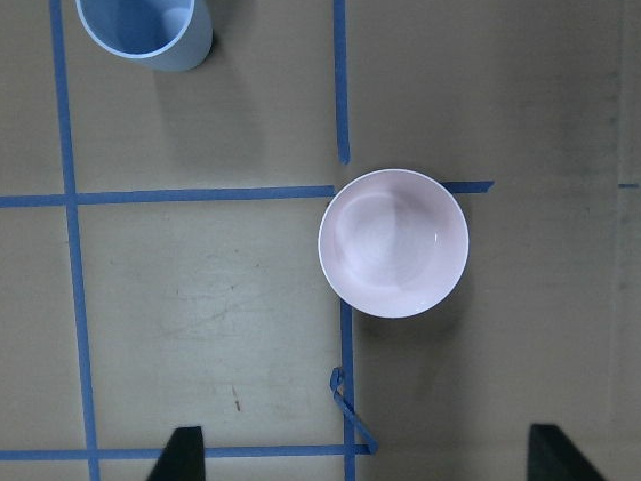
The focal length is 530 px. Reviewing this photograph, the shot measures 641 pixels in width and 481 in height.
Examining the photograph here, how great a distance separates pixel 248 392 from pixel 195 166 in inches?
8.23

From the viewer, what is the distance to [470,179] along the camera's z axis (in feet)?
1.487

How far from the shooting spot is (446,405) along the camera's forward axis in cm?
48.1

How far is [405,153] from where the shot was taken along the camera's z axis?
45.2cm

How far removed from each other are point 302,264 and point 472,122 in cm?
19.0

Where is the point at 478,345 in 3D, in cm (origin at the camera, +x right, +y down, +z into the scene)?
(14.2, 9.4, 47.2)

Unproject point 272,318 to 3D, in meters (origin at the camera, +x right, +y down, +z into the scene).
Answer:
(-0.043, 0.070, 0.475)

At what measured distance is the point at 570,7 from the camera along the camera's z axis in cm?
43.1

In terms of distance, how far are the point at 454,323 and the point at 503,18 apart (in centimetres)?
26.3

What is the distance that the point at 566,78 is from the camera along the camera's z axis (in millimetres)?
439

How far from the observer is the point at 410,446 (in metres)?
0.487

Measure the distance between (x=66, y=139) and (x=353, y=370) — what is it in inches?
12.71

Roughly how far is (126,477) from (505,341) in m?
0.373

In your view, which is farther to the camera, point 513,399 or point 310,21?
point 513,399

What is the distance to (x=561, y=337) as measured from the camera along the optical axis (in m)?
0.469

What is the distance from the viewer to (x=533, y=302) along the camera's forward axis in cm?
46.6

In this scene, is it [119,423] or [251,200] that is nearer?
[251,200]

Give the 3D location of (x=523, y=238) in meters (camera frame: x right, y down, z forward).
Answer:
(0.177, -0.002, 0.458)

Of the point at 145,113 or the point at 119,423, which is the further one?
the point at 119,423

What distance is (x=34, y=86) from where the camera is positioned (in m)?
0.454

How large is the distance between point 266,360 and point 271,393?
0.104ft
